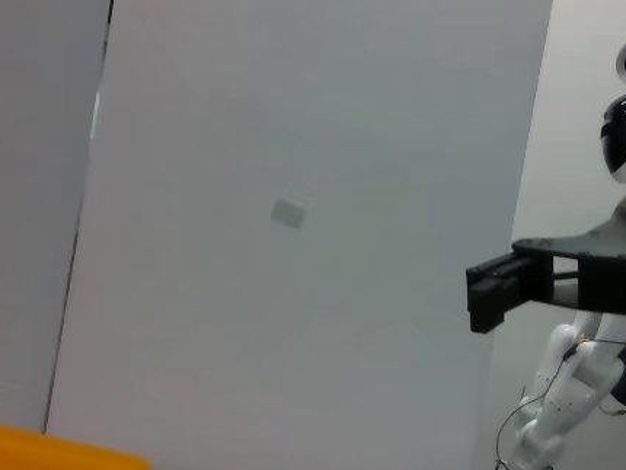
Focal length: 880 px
3D distance between the spot at [323, 264] and the spot at [507, 396]: 178.3 centimeters
the spot at [379, 332] distance from the spot at [149, 147]: 27.4 centimeters
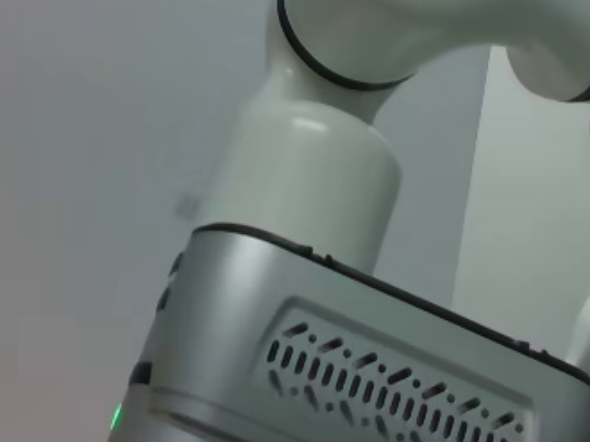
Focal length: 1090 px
3D distance between the spot at [551, 237] and the spot at [106, 340]: 183.9 centimeters
the spot at [97, 65] distance from the spot at [97, 161]: 7.7 centimeters
